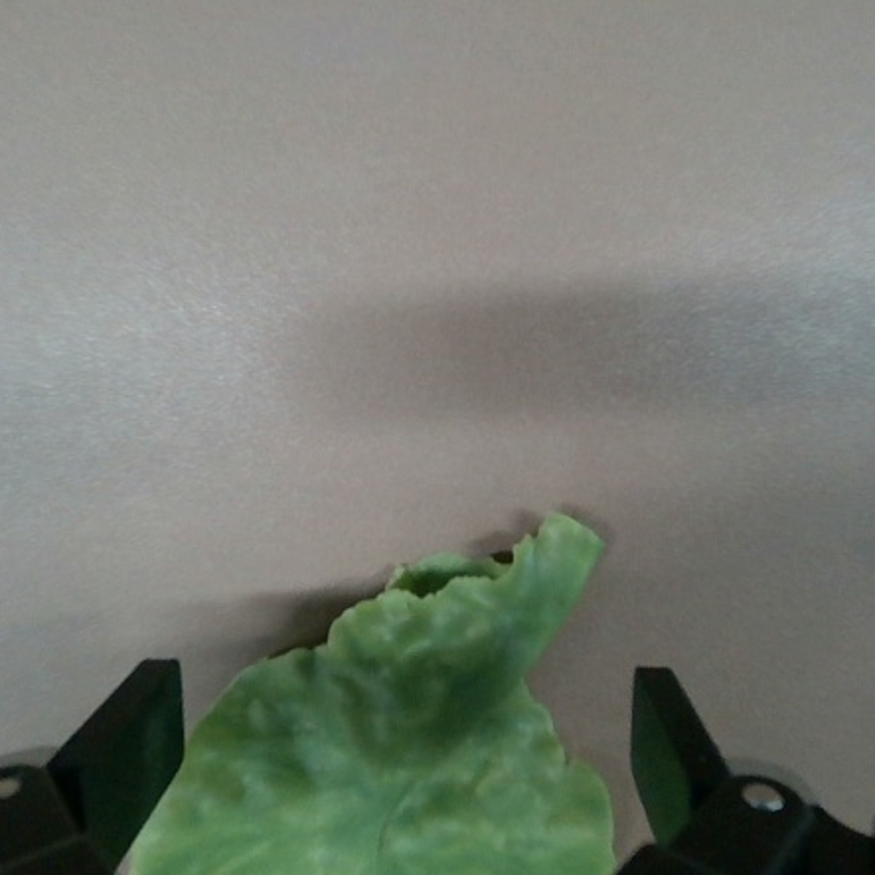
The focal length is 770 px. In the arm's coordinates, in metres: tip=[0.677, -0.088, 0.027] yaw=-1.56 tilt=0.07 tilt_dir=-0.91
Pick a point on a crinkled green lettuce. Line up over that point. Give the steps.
Crinkled green lettuce: at (392, 751)
Where the gripper would land: (409, 679)
Error right in the image ≈ -0.004 m
Error up in the image ≈ -0.019 m
Image right, in the arm's axes = (cos(yaw), sin(yaw)) = (cos(-1.56), sin(-1.56)) = (0.011, -1.000)
Image up, in the arm's axes = (-sin(yaw), cos(yaw)) = (1.000, 0.011)
Move = error right * image right + error up * image up = -0.004 * (0.011, -1.000) + (-0.019) * (1.000, 0.011) = (-0.019, 0.004) m
New position = tip + move = (0.677, -0.088) + (-0.019, 0.004) = (0.658, -0.084) m
Distance to move = sqrt((-0.019)^2 + 0.004^2) = 0.019 m
Lined up to begin with (within 0.02 m)? 0.019 < 0.02, so yes
